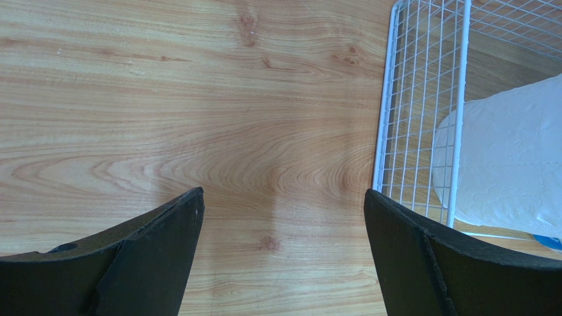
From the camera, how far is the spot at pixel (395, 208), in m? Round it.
Around 0.11 m.
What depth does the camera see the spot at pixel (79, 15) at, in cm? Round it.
19 cm.
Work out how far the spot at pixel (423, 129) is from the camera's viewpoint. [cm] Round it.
The depth is 26 cm.
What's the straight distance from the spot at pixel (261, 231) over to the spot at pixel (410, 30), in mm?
Roughly 228 mm in a straight line.
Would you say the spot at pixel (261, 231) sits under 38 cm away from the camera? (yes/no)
Yes.
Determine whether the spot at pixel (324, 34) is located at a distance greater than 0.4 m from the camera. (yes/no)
No.
